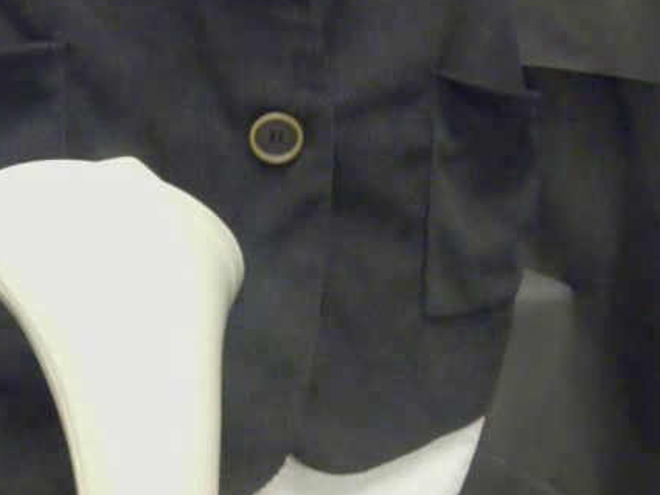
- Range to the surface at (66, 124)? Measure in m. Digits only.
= 0.160
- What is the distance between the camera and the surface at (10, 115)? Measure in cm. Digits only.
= 14.9
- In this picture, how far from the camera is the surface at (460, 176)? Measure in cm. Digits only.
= 27.1
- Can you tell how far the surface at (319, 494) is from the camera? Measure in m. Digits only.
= 0.246
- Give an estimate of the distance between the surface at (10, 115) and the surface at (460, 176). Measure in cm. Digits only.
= 22.1
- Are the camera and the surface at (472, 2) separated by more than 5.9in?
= Yes.
